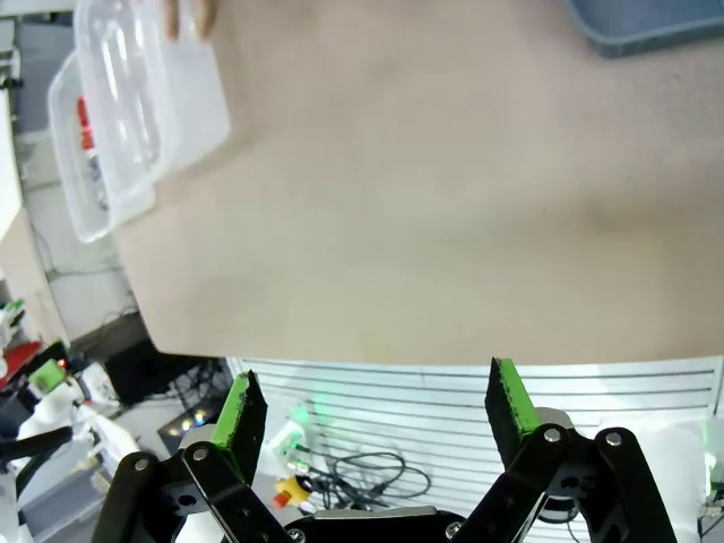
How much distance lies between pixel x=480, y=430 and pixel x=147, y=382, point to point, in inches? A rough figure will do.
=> approximately 65 in
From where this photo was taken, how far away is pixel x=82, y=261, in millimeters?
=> approximately 1893 mm
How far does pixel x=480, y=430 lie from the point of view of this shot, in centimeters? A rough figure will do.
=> approximately 64 cm
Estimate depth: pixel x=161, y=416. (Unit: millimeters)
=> approximately 2282 mm
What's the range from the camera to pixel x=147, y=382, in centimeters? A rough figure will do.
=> approximately 172 cm
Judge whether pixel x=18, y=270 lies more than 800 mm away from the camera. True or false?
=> true
